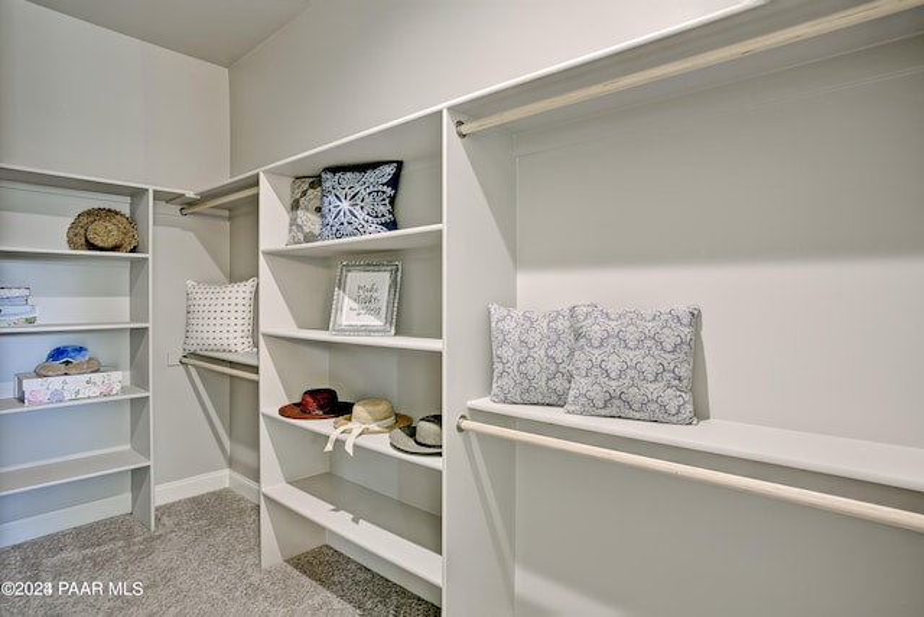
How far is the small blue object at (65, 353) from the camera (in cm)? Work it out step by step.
Endpoints: (47, 355), (90, 353)
Actual size ≈ 22.5 cm
Size in pixels = √((90 − 47)² + (355 − 353)²) = 43 px
Focal length ≈ 500 px
Depth = focal length × actual size / size in pixels = 500 × 22.5 / 43 = 261.6 cm
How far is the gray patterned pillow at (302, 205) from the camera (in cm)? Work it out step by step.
Endpoints: (306, 176), (303, 243)
Actual size ≈ 30.8 cm
Size in pixels = √((306 − 303)² + (243 − 176)²) = 67 px
Depth = focal length × actual size / size in pixels = 500 × 30.8 / 67 = 229.9 cm
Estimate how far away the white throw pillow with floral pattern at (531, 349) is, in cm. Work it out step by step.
Endpoints: (531, 310), (531, 404)
Actual size ≈ 28.1 cm
Size in pixels = 404 − 310 = 94 px
Depth = focal length × actual size / size in pixels = 500 × 28.1 / 94 = 149.5 cm
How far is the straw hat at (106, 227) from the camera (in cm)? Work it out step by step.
Endpoints: (66, 230), (138, 233)
Actual size ≈ 37.3 cm
Size in pixels = √((138 − 66)² + (233 − 230)²) = 72 px
Depth = focal length × actual size / size in pixels = 500 × 37.3 / 72 = 259.0 cm
